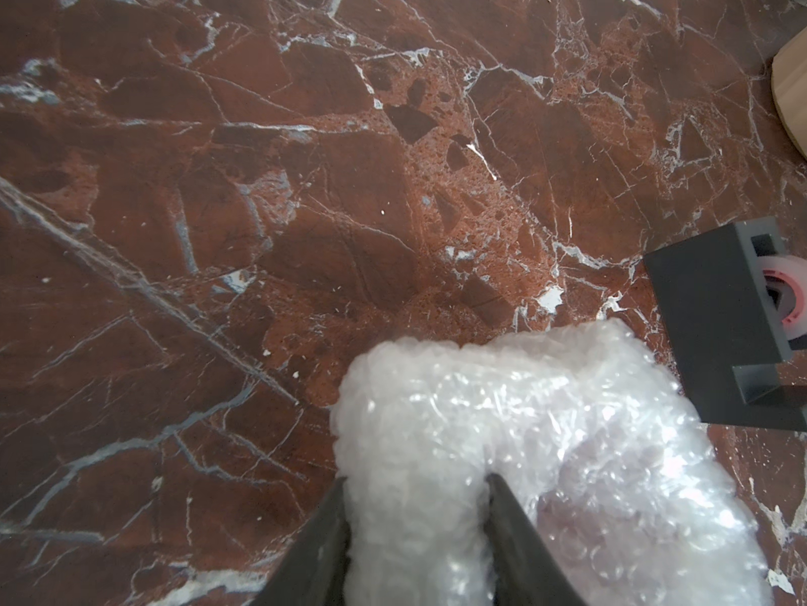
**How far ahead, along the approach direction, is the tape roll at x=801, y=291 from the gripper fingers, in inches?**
about 4.3 in

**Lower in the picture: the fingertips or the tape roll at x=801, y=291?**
the fingertips

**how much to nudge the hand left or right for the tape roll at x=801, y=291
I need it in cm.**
21.6 cm right

